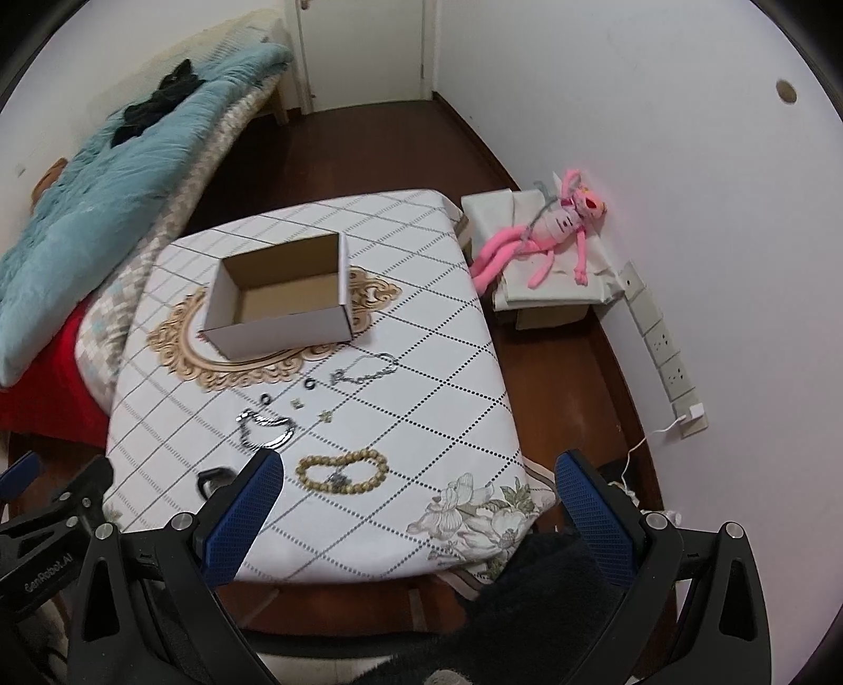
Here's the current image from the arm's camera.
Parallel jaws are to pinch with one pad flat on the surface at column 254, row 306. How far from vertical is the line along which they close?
about 1 deg
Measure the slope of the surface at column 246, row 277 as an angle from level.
about 82 deg
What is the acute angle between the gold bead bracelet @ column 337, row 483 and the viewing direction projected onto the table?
about 76 deg
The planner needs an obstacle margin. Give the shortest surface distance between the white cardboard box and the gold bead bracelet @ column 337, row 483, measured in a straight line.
about 13.0 centimetres
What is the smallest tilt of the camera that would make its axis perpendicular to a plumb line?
about 60 deg
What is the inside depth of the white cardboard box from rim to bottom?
about 6.7 centimetres
